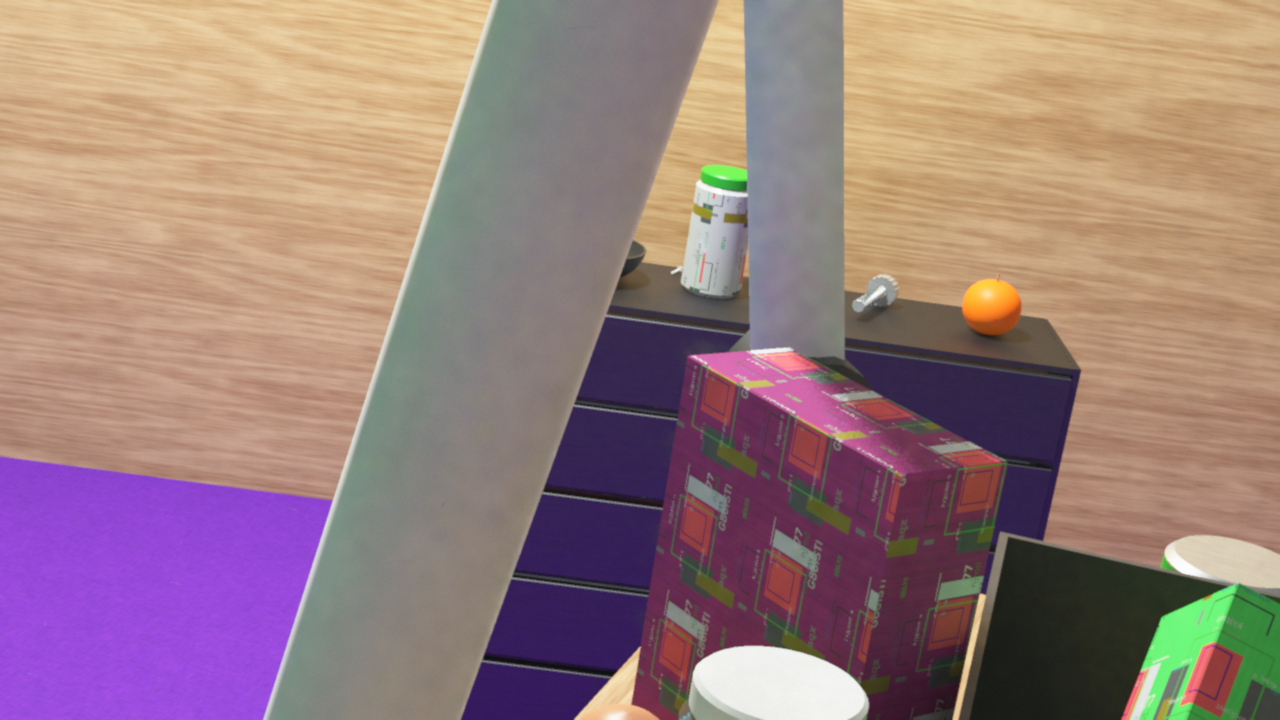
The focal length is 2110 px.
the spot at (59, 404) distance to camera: 3.21 m
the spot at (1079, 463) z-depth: 3.26 m
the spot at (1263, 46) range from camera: 3.06 m
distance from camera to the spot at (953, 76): 3.07 m
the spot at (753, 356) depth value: 1.01 m
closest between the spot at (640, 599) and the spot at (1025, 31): the spot at (640, 599)
